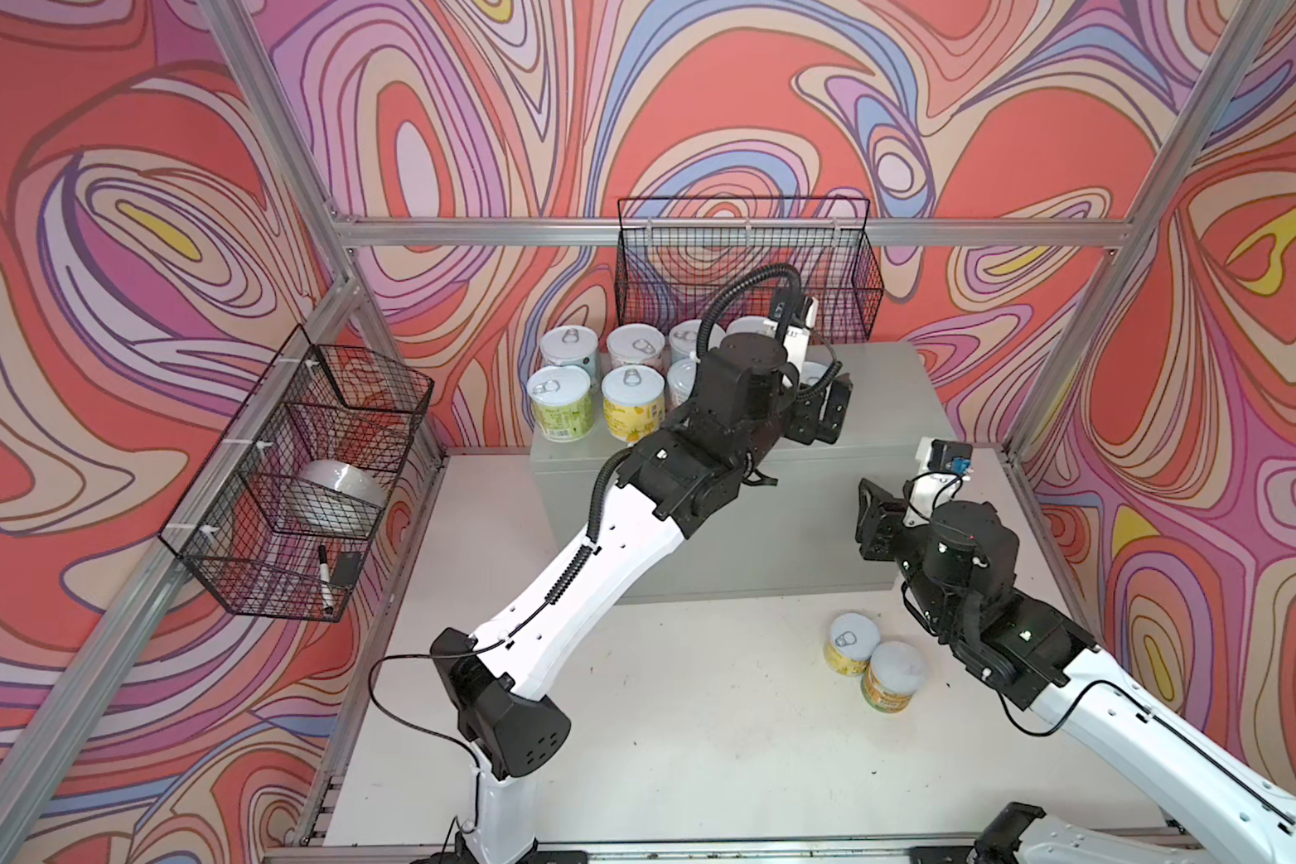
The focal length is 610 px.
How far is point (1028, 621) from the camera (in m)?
0.52
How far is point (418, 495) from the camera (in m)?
1.22
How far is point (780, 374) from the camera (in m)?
0.50
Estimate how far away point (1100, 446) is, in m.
1.02
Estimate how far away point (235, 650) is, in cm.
73.6
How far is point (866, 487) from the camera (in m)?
0.69
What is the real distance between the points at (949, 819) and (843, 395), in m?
0.60
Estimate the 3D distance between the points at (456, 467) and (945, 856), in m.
1.07
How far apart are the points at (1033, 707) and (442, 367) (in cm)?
105.9
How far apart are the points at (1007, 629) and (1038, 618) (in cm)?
3.0
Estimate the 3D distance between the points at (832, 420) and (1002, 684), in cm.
28.6
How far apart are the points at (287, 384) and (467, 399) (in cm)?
41.6
